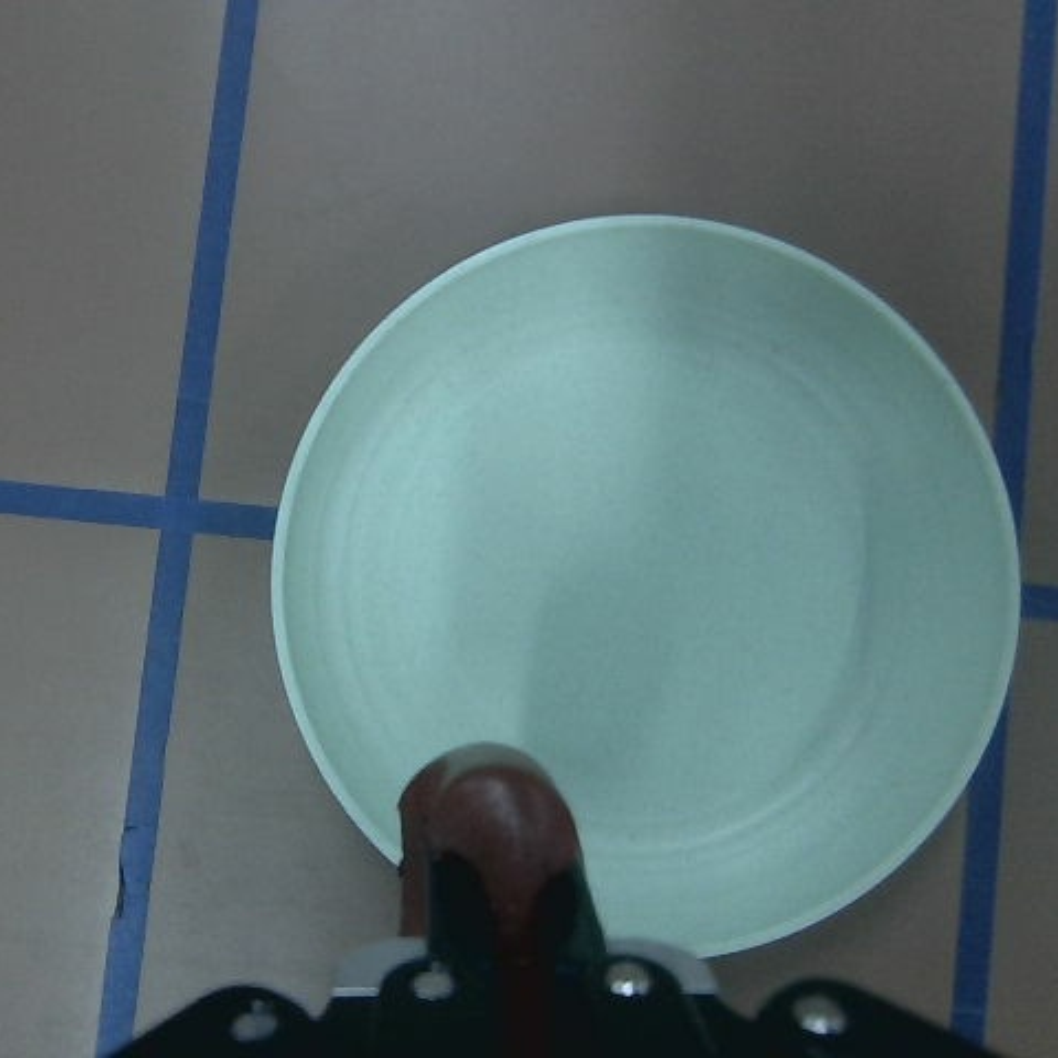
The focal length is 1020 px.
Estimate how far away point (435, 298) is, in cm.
27.8
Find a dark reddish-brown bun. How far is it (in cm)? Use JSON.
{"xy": [486, 821], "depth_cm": 13.8}
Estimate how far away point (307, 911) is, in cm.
29.4
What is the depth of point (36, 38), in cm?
31.1
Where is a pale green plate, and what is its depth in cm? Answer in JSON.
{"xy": [657, 552], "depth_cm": 29.4}
